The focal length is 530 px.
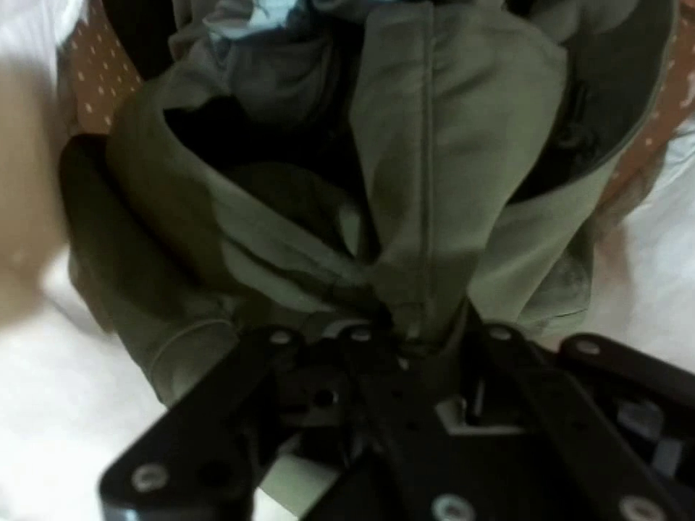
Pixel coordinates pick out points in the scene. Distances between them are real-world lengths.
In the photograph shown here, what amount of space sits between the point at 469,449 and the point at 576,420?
0.062 feet

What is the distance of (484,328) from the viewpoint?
0.432 feet

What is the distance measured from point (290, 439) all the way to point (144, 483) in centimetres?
4.3

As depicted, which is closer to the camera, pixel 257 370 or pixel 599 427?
pixel 599 427

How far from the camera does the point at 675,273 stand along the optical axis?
0.28 m

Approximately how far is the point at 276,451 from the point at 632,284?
0.819 ft

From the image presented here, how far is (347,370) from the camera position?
0.11 m

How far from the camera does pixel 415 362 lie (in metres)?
0.12

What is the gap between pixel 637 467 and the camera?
0.08 meters

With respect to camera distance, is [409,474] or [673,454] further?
[673,454]

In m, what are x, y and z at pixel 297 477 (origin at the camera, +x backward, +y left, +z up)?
(-0.113, 0.011, -0.047)

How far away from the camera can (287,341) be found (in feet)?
0.40

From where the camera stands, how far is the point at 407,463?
0.08m

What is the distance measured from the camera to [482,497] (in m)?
0.07

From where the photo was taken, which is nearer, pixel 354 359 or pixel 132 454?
pixel 132 454

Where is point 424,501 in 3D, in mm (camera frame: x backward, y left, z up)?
(-70, -10, -32)

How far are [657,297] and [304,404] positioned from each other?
0.801ft

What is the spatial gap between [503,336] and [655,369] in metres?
0.03

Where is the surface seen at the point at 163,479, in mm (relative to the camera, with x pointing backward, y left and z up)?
(-81, 29, -34)

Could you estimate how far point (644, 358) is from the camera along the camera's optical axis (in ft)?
0.39
